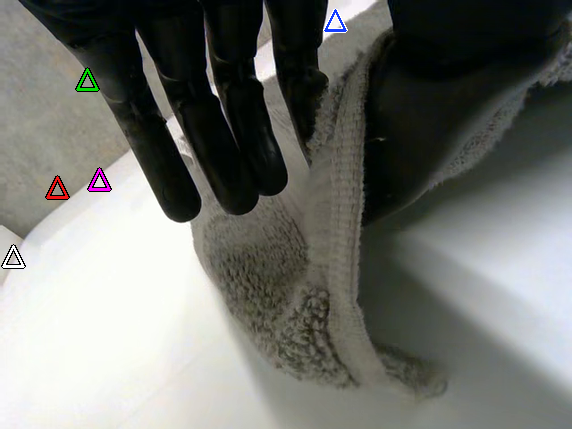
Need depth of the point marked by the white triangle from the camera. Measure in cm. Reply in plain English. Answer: That's 52.6 centimetres.
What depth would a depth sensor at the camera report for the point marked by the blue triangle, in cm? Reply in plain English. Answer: Approximately 53.6 centimetres.
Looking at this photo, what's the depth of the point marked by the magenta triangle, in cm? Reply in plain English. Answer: Maybe 58.6 centimetres.
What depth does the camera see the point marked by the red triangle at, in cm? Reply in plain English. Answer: About 59.7 centimetres.
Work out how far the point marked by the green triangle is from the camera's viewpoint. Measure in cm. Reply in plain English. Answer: 55.4 centimetres, roughly.
